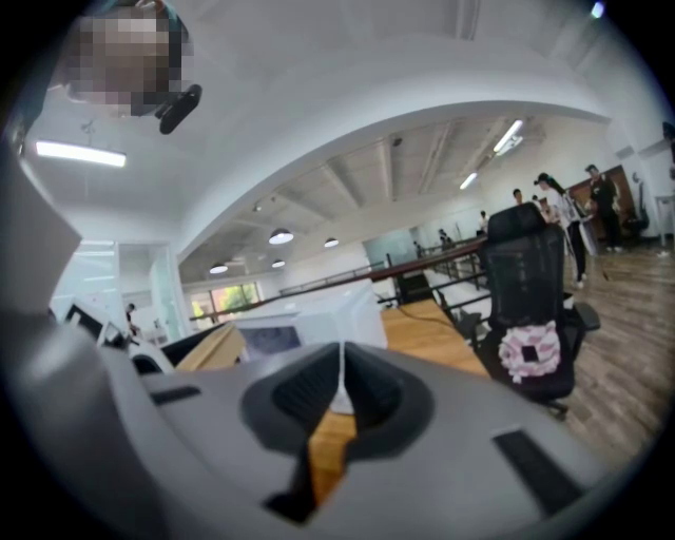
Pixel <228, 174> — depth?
160.7 cm
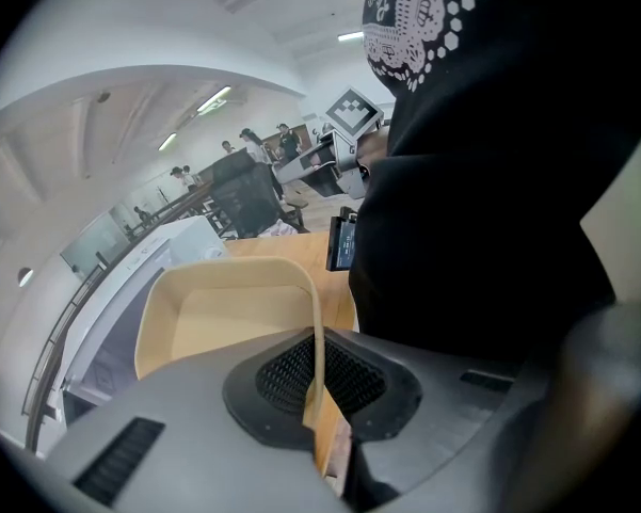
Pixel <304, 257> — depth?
50.3 cm
